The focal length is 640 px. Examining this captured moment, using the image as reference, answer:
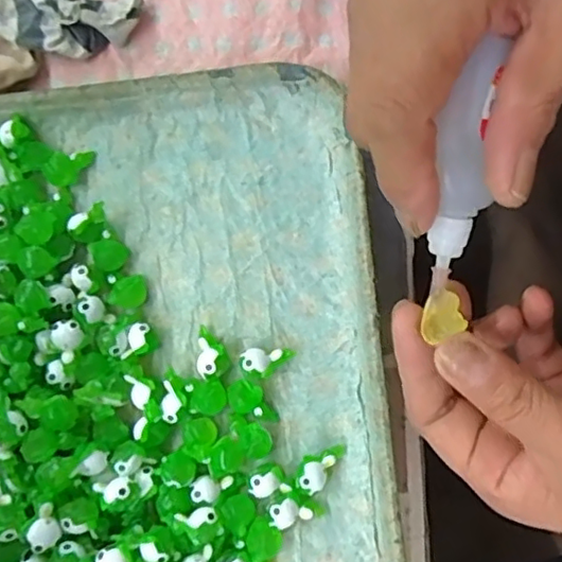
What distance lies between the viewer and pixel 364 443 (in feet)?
1.007

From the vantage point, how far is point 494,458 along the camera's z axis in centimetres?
24.9

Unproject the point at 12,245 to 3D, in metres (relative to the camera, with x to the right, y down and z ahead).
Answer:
(-0.131, -0.018, 0.332)

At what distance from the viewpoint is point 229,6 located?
359 millimetres

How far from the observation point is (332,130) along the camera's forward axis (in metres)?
0.328

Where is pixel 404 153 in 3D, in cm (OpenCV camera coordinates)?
(4.0, -4.1, 19.9)

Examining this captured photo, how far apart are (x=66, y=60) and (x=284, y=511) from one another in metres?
0.265

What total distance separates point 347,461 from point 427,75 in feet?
0.631

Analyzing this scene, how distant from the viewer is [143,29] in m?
0.366

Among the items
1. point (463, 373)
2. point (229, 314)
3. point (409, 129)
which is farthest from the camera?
point (229, 314)

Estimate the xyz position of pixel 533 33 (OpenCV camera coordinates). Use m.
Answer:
(0.084, -0.082, 0.199)

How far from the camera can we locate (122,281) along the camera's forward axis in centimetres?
33.2

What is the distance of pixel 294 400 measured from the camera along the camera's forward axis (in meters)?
0.319

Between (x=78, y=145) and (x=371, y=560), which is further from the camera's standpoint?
(x=78, y=145)

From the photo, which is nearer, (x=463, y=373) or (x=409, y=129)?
(x=409, y=129)

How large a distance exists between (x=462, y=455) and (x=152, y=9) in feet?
0.956

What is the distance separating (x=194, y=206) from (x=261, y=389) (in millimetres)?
102

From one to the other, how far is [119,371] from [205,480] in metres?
0.068

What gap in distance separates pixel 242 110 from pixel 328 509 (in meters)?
0.207

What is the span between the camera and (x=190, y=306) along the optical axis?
335 mm

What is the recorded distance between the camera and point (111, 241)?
339mm

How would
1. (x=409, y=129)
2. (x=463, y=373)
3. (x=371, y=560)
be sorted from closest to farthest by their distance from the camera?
(x=409, y=129) → (x=463, y=373) → (x=371, y=560)

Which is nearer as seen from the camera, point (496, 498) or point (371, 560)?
point (496, 498)
